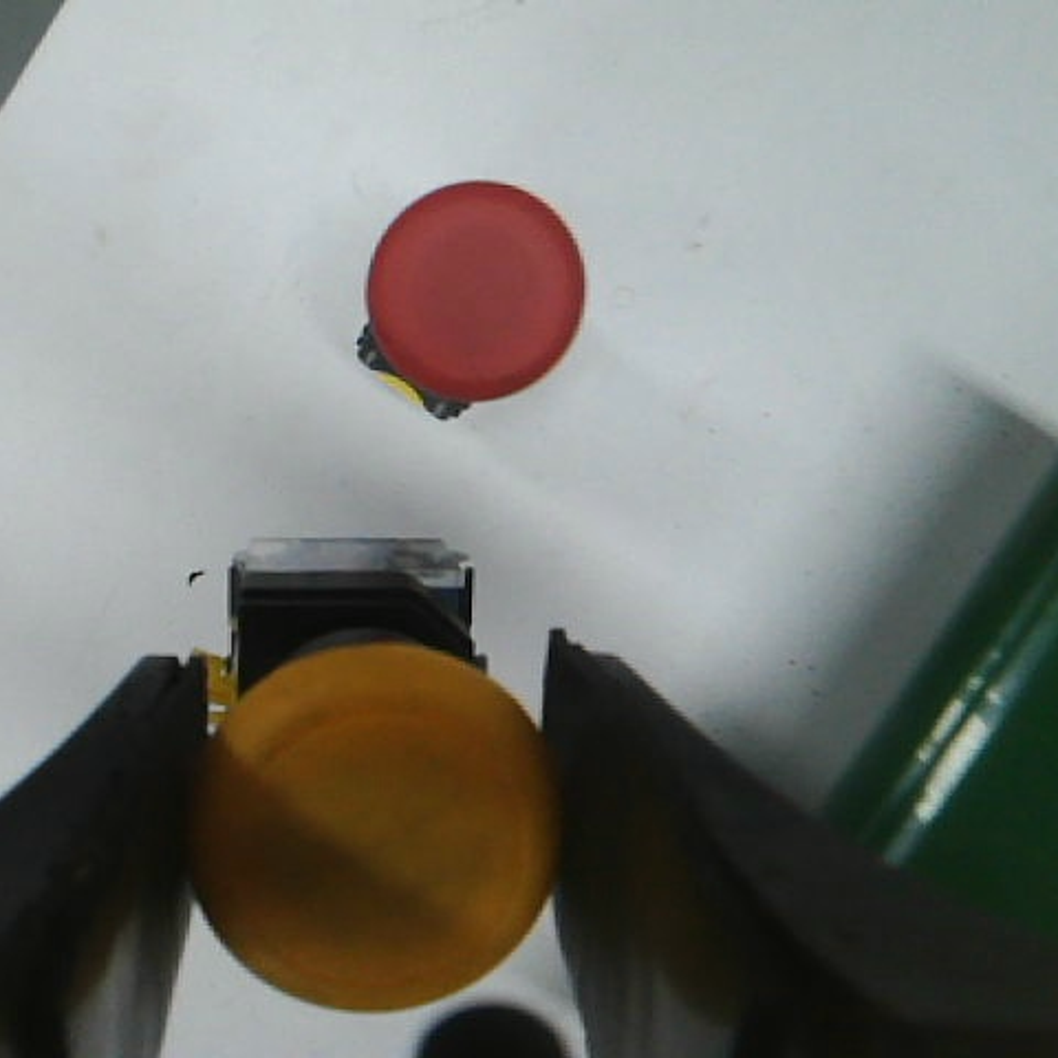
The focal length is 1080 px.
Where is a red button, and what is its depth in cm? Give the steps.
Position in the image: (474, 292)
Endpoints: (474, 181), (474, 400)
Size in the image = 400 - 181 = 219 px
Real size ~ 3.7 cm
Depth = focal length * real size / size in the image = 1080 * 3.7 / 219 = 18.2 cm
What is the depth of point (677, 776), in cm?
9.1
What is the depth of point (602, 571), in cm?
26.3
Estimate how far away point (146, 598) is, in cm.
26.4
